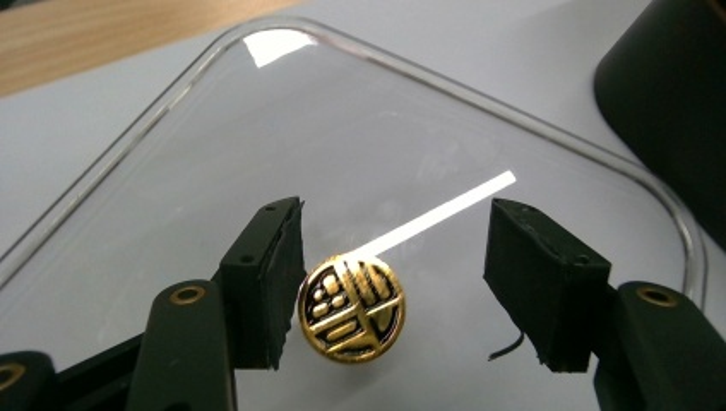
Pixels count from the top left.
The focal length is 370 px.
**Depth estimate for the spot at pixel 598,165, please.**
18.0 cm

**Is a round gold-and-black emblem in the frame? (yes/no)**
yes

**What's the depth of the spot at pixel 35,336 in this frame?**
13.6 cm

